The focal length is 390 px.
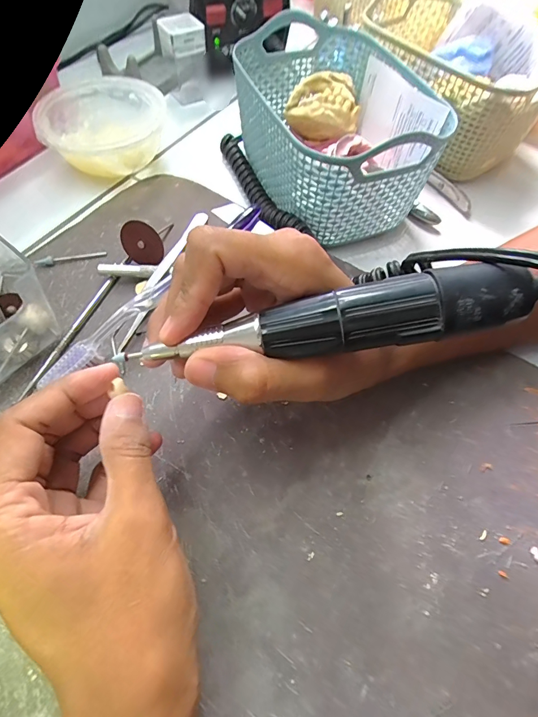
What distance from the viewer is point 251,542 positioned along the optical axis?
0.653 feet

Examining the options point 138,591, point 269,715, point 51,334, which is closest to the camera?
point 138,591

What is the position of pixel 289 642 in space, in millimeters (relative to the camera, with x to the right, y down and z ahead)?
(9, 130, 179)

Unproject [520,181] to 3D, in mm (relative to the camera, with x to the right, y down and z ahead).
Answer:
(232, -164, 359)

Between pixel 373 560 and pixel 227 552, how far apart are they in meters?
0.074

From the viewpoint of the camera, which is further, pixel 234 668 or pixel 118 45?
pixel 118 45

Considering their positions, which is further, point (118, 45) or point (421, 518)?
point (118, 45)

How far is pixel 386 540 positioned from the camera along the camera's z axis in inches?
7.98

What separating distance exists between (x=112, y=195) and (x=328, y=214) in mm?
182

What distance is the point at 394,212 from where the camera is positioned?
0.290 m

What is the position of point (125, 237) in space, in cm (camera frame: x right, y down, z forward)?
(-10.2, -8.6, 27.6)

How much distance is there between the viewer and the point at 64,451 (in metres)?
0.187

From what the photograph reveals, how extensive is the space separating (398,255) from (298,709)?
28.8cm

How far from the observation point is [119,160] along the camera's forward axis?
330 millimetres

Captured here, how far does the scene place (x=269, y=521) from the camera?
0.204 metres

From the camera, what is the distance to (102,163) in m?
0.313

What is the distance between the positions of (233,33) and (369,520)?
1.520 feet

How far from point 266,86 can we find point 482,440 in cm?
32.6

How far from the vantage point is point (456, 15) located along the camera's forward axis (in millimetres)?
366

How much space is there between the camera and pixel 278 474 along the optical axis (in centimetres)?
21.6

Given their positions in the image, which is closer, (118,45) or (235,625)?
(235,625)

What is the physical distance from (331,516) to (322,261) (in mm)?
132

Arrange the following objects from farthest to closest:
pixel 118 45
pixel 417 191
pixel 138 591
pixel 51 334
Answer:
1. pixel 118 45
2. pixel 417 191
3. pixel 51 334
4. pixel 138 591
